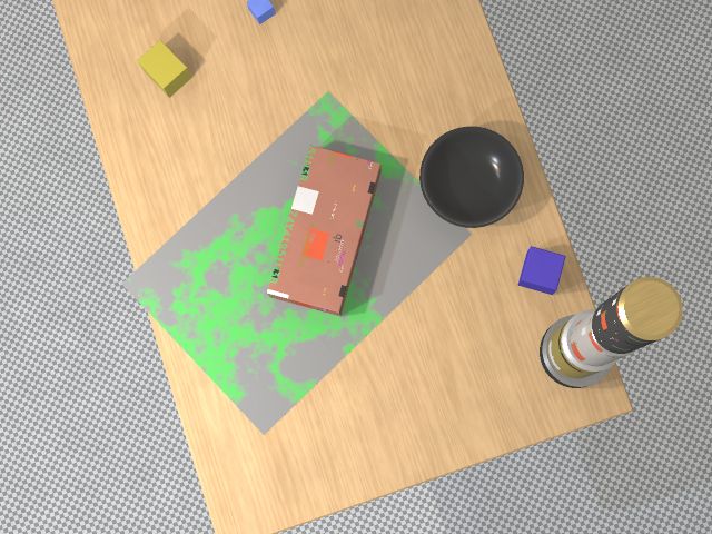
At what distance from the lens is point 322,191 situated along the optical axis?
4.397 feet

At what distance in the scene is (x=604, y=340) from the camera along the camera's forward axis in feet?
3.34

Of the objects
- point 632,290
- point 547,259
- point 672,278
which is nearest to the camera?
point 632,290

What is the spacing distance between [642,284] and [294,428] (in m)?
0.55

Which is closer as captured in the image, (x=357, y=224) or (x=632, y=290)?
(x=632, y=290)

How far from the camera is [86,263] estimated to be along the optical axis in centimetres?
215.9

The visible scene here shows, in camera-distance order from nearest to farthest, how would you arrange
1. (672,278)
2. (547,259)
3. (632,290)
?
1. (632,290)
2. (547,259)
3. (672,278)

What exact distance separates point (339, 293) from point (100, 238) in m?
0.97

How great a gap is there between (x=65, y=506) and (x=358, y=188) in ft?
3.50

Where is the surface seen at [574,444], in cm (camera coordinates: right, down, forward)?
(40.4, 32.8, 207.3)

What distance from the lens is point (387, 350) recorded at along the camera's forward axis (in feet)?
4.42

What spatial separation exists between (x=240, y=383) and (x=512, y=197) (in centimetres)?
39.5

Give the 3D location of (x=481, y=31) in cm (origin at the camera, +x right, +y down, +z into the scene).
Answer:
(15.7, -29.6, 141.0)

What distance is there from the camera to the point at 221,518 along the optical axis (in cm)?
132.2

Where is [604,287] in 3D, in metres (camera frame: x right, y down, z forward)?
(0.470, 0.039, 2.119)

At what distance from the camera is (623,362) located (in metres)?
2.10

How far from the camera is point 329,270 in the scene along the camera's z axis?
1.32 m

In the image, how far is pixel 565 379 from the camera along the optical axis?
130.1 cm

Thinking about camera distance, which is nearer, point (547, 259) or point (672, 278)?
point (547, 259)

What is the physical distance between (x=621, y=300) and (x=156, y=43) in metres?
0.72

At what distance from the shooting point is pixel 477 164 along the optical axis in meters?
1.38
